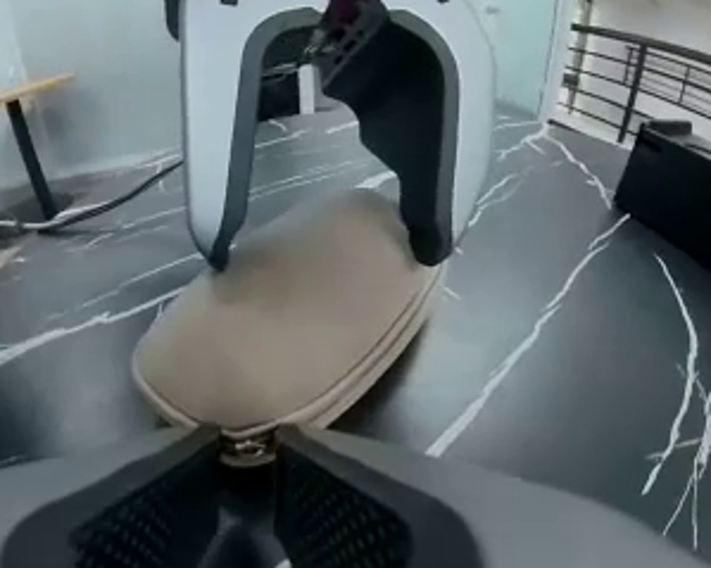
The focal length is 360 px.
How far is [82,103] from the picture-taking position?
1.756 metres

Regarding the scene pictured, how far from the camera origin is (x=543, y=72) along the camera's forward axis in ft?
9.393

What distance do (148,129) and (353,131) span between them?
2.329 meters

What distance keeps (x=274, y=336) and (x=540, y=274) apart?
0.189m

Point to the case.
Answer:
(291, 326)

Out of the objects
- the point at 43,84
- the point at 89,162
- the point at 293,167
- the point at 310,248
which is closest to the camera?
the point at 310,248

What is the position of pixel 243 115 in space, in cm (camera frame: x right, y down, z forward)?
(-3.3, -5.3, 10.0)

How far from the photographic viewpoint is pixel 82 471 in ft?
0.191

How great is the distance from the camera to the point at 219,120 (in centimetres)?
9.8

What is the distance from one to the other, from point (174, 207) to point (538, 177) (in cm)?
35.4

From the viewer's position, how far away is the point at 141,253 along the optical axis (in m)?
0.219

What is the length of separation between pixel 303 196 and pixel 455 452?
0.225 m

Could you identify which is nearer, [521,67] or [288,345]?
[288,345]

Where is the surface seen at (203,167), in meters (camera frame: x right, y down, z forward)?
(-0.046, -0.036, 0.100)

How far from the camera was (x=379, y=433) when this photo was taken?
14.2 cm

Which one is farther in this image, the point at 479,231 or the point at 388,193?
the point at 388,193

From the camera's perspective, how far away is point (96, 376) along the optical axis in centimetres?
14.1

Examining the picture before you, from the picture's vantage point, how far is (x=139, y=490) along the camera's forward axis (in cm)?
5.9
